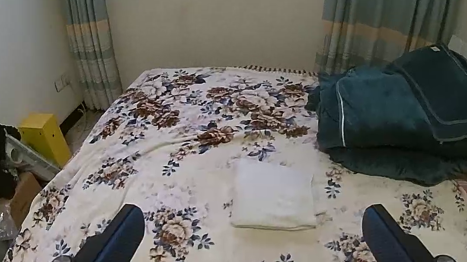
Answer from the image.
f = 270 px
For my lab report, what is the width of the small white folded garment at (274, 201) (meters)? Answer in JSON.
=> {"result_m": 0.264}
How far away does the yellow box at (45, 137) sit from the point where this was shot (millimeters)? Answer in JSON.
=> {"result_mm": 1326}
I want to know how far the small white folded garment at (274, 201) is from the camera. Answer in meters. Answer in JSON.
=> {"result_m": 0.821}
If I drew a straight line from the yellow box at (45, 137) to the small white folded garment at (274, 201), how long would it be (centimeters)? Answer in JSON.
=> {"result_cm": 148.6}
